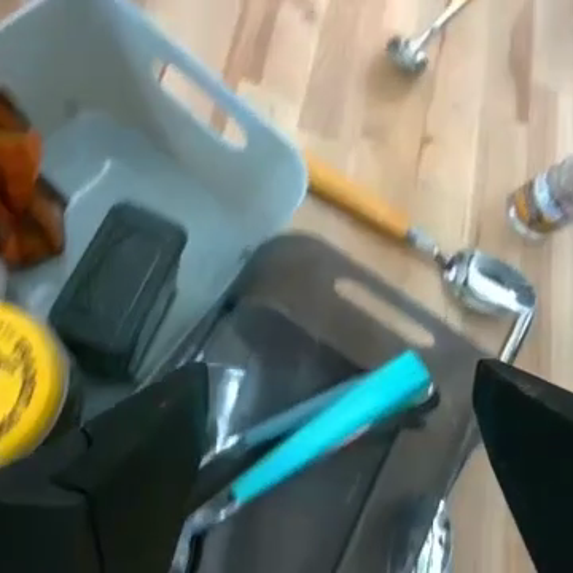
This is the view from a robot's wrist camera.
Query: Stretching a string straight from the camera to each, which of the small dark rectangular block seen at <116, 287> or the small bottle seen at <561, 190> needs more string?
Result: The small bottle
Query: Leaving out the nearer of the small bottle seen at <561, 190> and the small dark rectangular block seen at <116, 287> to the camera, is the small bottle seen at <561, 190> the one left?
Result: Yes
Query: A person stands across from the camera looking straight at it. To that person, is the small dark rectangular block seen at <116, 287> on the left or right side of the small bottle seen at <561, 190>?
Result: Right
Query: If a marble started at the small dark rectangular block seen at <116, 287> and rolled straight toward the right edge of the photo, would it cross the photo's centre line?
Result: Yes
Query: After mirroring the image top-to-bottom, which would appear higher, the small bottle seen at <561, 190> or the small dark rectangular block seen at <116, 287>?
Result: The small dark rectangular block
